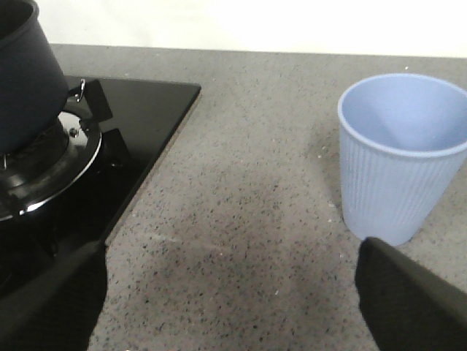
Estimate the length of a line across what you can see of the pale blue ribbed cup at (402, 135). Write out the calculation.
Real size ~ 12.4 cm
Opposite edges: (402, 73), (402, 243)
Size in pixels = 243 - 73 = 170 px
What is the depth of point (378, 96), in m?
0.253
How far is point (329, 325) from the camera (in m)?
0.239
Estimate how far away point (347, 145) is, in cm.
22.3
